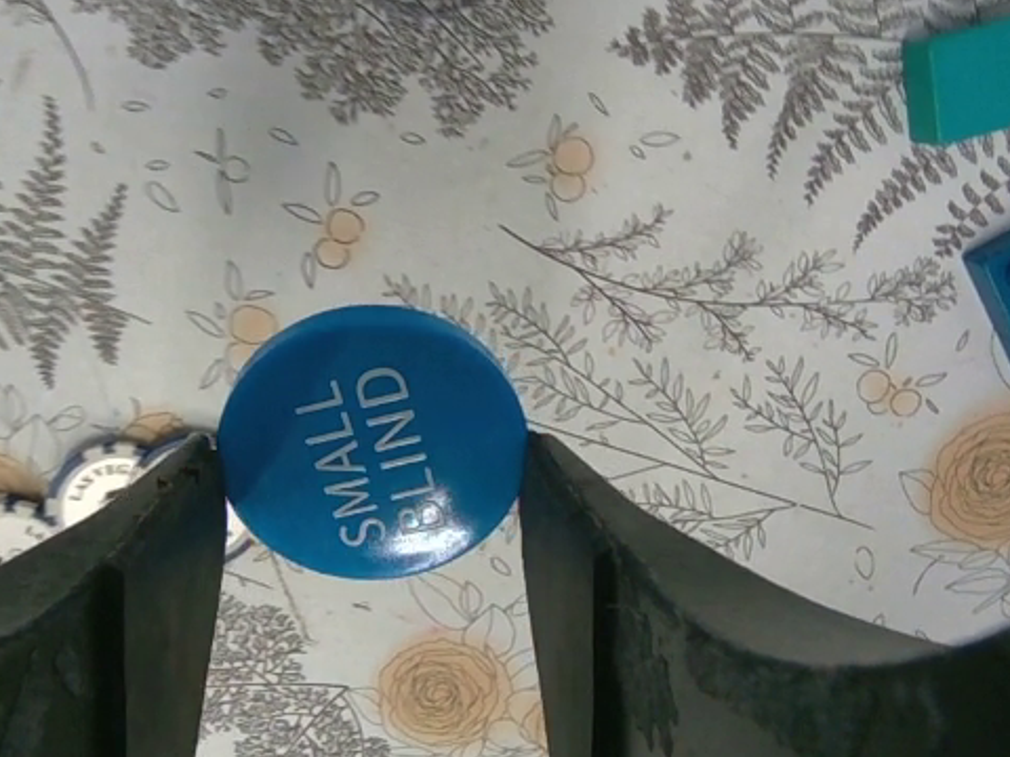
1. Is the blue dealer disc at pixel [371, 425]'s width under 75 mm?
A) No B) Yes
B) Yes
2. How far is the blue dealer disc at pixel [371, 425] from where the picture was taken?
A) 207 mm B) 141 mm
B) 141 mm
